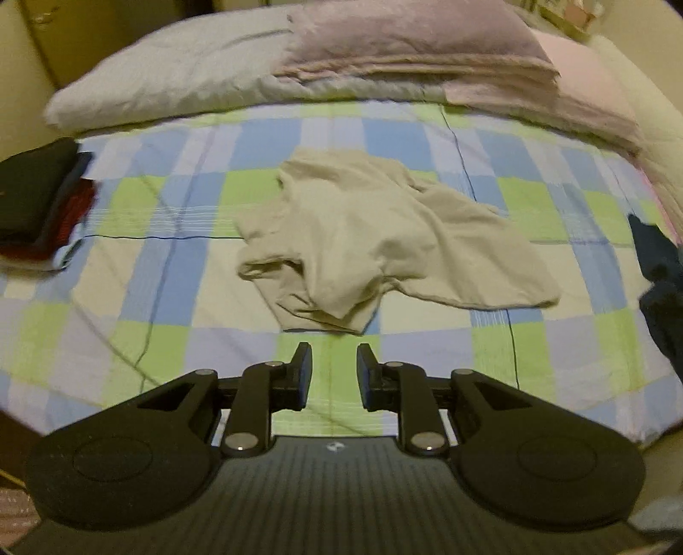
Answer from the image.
Prompt: Distance from camera to pixel <70, 226>: does it exceed 110 centimeters?
1: Yes
2: No
Response: 2

Prompt: How far does pixel <318, 81> lie from the point of view of this shot?
1: 69.2 centimeters
2: 45.3 centimeters
Response: 1

Prompt: distance from camera to pixel <68, 335>?
1: 77.5 centimeters
2: 136.9 centimeters
3: 43.9 centimeters
Response: 3

Prompt: From where the camera stands, is pixel <342, 230> or pixel <230, 17> closer?
1: pixel <342, 230>
2: pixel <230, 17>
Response: 1

Prompt: What depth does the camera see pixel <310, 262> at?
1: 47.0 centimeters
2: 83.1 centimeters
3: 146.9 centimeters
4: 259.8 centimeters
Response: 1

Prompt: Measure how far pixel <70, 226> and pixel <318, 81> are from each other.
1: 105.2 centimeters
2: 67.9 centimeters
3: 252.3 centimeters
4: 162.9 centimeters
Response: 2

Prompt: Guess how far pixel <449, 211> is from the lens.
1: 231.1 centimeters
2: 57.1 centimeters
3: 114.9 centimeters
Response: 2

